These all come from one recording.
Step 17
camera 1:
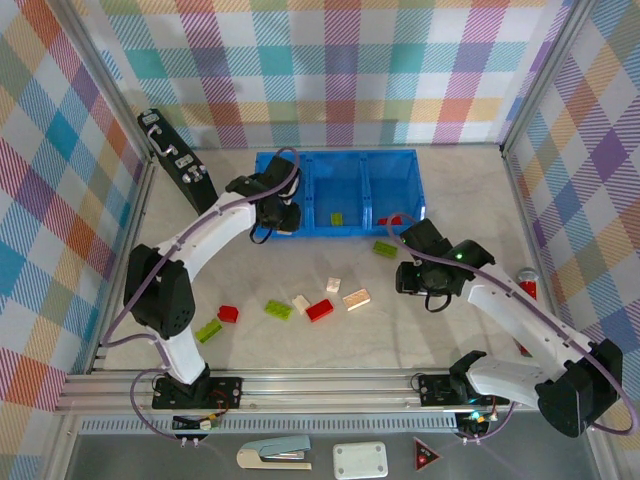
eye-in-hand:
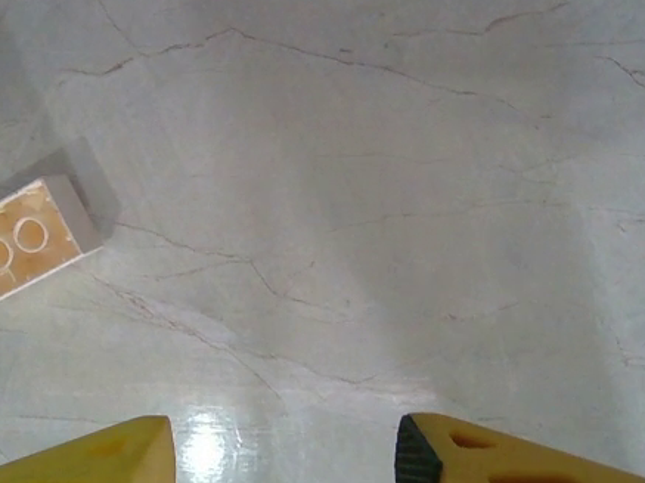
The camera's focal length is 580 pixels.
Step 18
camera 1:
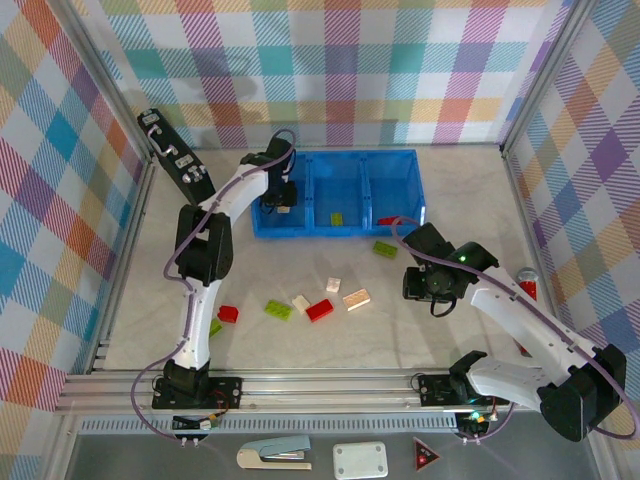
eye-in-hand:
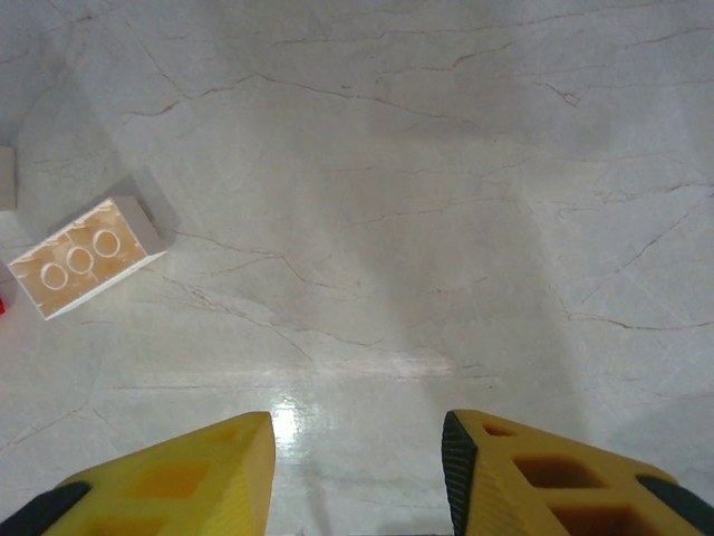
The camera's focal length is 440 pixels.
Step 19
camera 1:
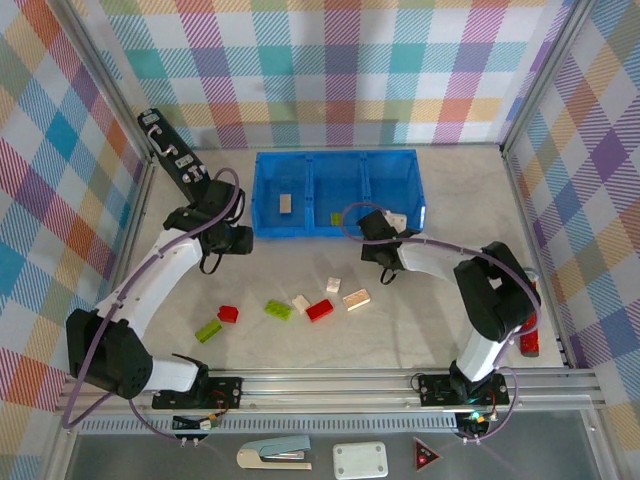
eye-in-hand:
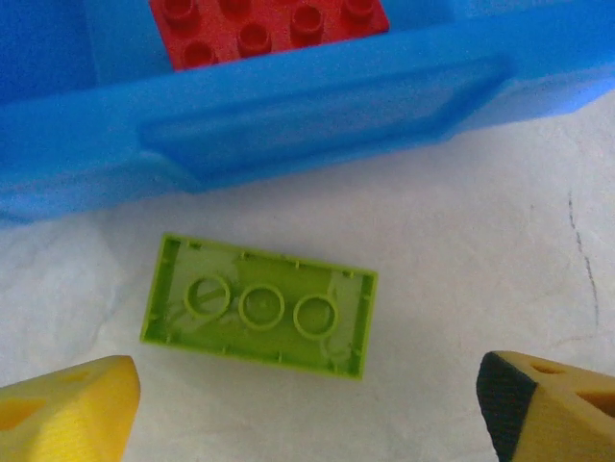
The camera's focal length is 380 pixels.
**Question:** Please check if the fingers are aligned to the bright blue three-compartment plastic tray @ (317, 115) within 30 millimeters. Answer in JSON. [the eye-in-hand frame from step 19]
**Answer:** {"estimate": false}

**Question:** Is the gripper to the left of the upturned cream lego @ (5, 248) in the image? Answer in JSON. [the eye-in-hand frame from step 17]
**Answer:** {"estimate": false}

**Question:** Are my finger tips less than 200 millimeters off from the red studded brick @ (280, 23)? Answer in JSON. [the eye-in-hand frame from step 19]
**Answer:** {"estimate": true}

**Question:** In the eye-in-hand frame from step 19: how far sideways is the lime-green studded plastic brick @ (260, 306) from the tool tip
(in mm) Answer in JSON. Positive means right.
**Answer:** {"right_mm": -14}

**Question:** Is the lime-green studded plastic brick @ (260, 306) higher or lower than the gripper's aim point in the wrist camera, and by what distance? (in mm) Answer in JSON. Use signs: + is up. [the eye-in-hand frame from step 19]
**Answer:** {"up_mm": 3}

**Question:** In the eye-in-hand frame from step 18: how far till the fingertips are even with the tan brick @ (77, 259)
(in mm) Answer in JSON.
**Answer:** {"estimate_mm": 117}

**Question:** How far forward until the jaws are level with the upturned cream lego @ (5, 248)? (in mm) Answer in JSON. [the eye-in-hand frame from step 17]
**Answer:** {"estimate_mm": 120}

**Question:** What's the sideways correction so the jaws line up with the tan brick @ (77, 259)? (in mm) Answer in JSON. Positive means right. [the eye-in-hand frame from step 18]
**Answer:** {"right_mm": -131}

